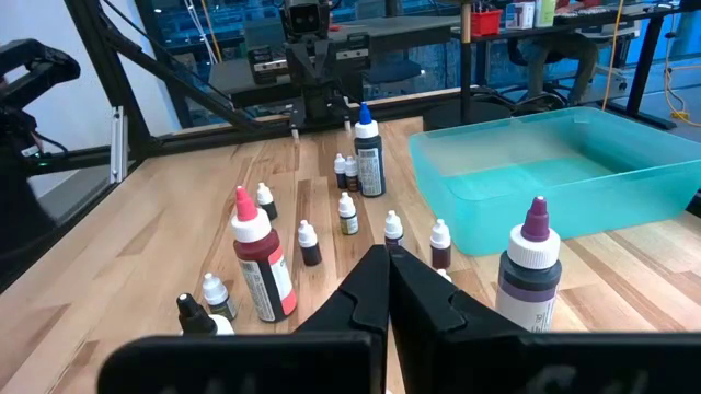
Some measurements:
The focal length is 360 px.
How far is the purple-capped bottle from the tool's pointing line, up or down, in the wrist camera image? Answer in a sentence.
In the end effector frame, the vertical misalignment between the approach axis and the purple-capped bottle is 5.1 cm down.
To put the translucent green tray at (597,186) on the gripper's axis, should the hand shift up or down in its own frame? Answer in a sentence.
To aim directly at the translucent green tray at (597,186), the end effector must shift, in its own frame, down.
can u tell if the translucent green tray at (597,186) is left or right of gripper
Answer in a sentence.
Measured against the claw, the translucent green tray lies right.
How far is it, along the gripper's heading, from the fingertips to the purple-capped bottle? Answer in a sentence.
In the gripper's forward direction, the gap from the tips to the purple-capped bottle measures 8.2 cm.
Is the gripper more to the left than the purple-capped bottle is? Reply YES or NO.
YES.
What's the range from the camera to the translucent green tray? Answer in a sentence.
In camera coordinates, the translucent green tray has a depth of 31.5 cm.
